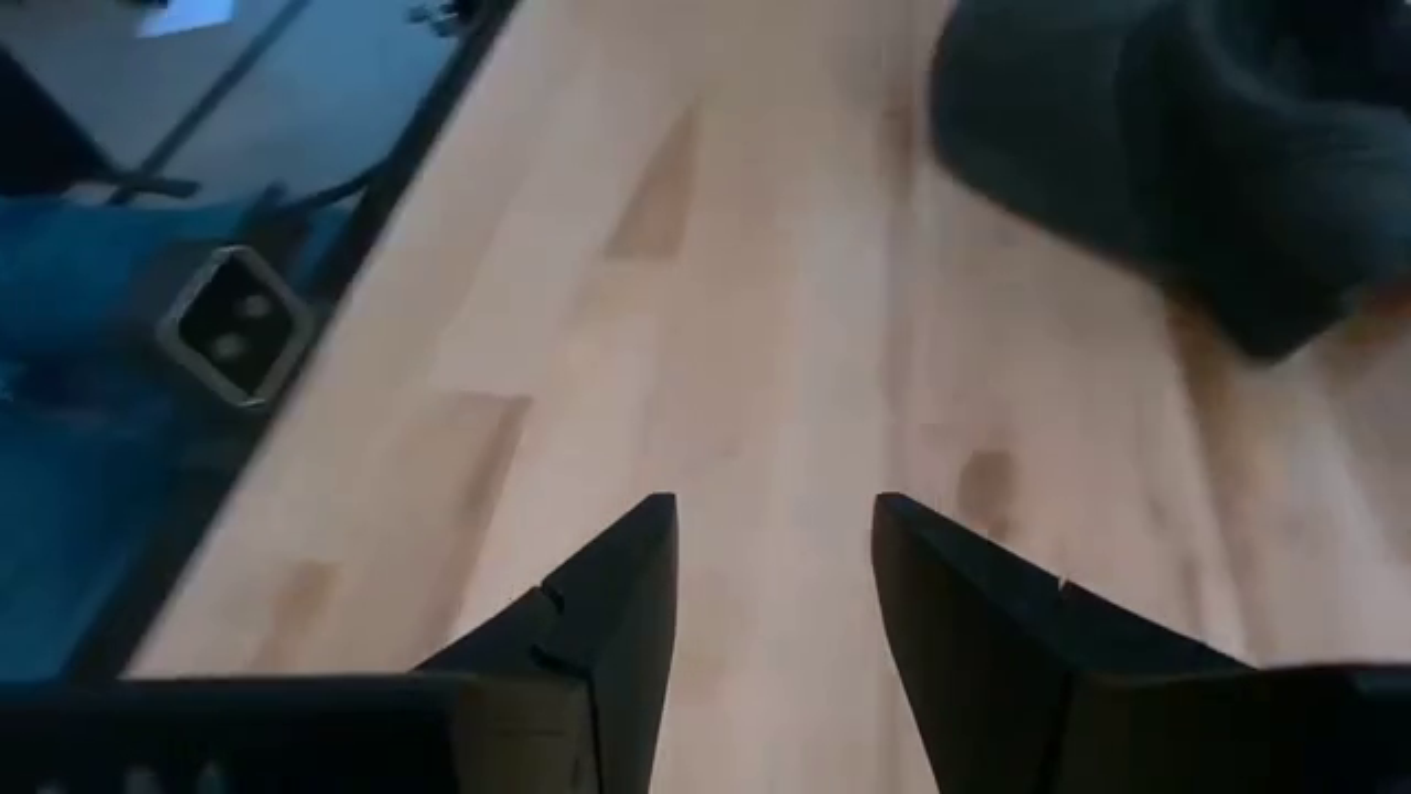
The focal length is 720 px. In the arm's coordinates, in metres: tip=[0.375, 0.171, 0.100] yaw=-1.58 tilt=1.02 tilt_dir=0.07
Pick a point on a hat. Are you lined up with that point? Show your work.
Hat: pixel (1193, 133)
Where the gripper would land if it went straight down: (806, 706)
Error right in the picture ≈ 0.144 m
Error up in the picture ≈ 0.168 m
Picture right, in the arm's axes = (cos(yaw), sin(yaw)) = (cos(-1.58), sin(-1.58)) = (-0.009, -1.000)
Picture up, in the arm's axes = (-sin(yaw), cos(yaw)) = (1.000, -0.009)
Move = error right × picture right + error up × picture up = 0.144 × (-0.009, -1.000) + 0.168 × (1.000, -0.009) = (0.167, -0.146) m
Target = tip + move = (0.375, 0.171) + (0.167, -0.146) = (0.542, 0.025) m
Length of the move = √(0.167² + (-0.146)²) = 0.222 m
Lined up (within 0.02 m)? 0.222 ≥ 0.02, so no
